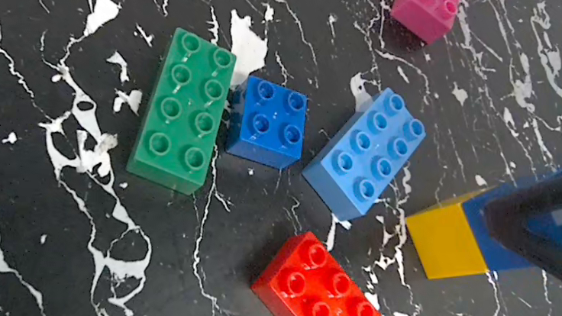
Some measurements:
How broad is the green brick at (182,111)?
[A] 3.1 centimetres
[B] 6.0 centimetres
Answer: [A] 3.1 centimetres
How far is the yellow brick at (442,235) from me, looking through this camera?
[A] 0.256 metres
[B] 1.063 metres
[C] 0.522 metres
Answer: [A] 0.256 metres
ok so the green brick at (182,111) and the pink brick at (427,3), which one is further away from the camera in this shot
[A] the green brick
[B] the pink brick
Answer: [B] the pink brick
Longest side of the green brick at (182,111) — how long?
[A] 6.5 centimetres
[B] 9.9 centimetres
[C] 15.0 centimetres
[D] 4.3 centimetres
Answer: [A] 6.5 centimetres
